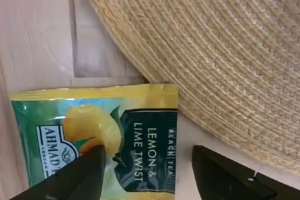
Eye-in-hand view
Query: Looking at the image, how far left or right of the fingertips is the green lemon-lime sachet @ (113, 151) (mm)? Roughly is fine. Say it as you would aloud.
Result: left nineteen millimetres
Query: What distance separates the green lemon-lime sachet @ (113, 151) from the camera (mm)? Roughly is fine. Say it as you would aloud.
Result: one hundred three millimetres
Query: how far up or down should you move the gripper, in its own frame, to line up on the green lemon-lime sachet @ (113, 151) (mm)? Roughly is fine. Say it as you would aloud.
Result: up six millimetres
